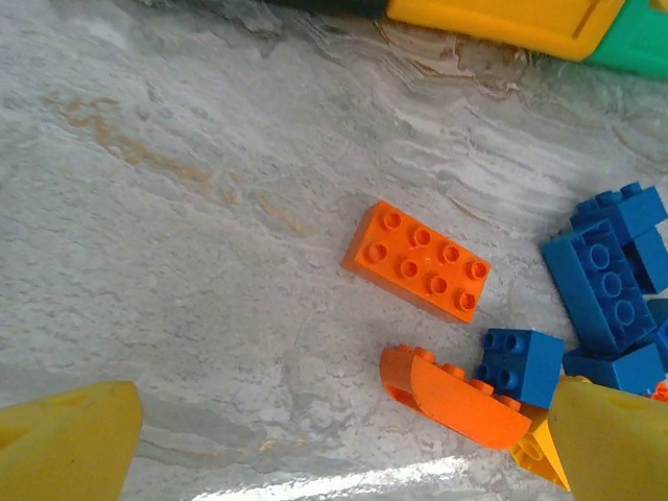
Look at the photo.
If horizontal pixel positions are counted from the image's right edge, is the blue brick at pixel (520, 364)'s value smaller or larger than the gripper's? Smaller.
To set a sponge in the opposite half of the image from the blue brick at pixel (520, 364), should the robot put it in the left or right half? Left.
